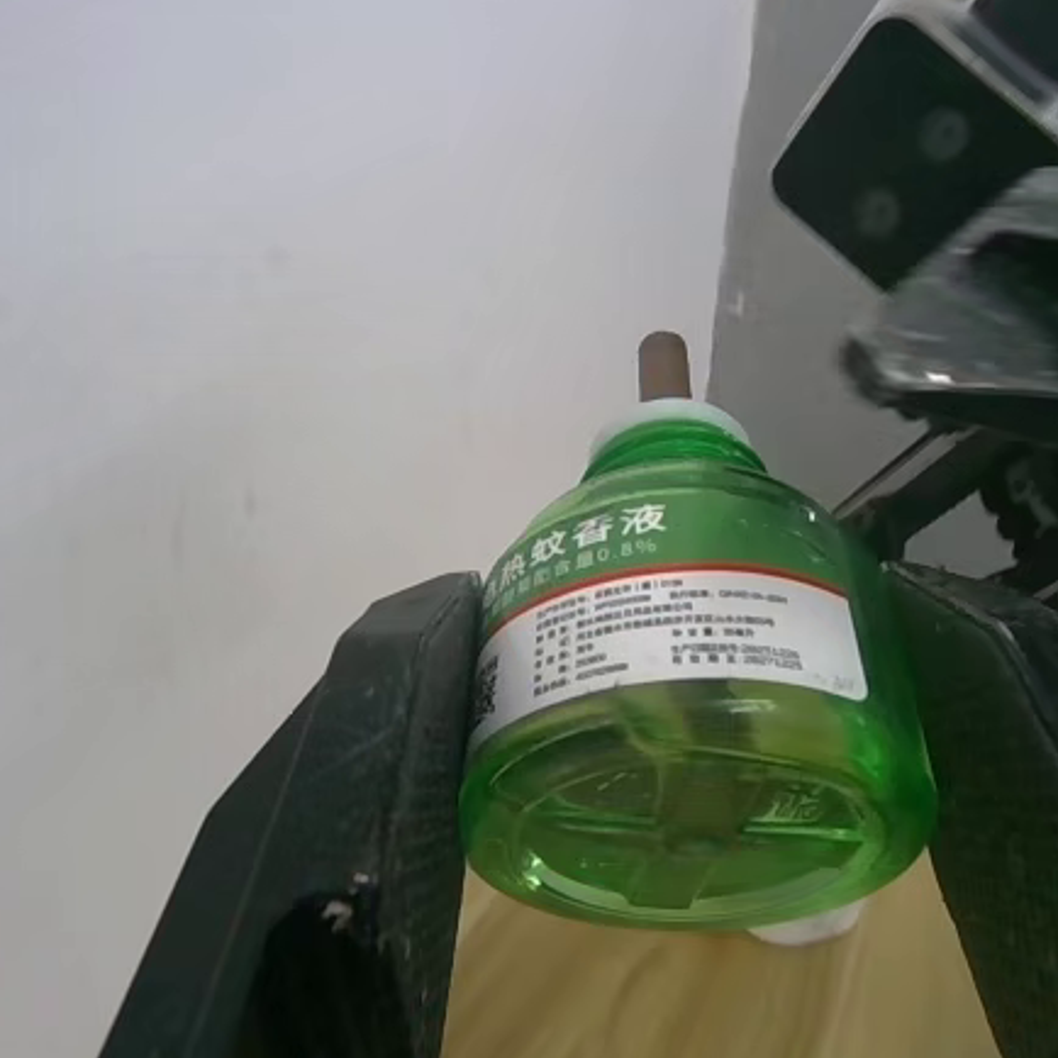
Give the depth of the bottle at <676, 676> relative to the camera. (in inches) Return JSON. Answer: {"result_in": 2.9}
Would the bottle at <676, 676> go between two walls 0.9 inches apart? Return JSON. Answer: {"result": false}
